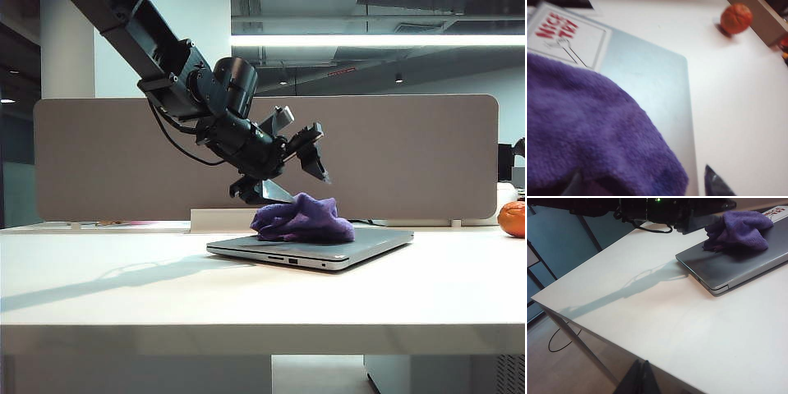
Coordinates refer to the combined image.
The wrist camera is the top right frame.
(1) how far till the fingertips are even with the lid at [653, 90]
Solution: Still 0.154 m.
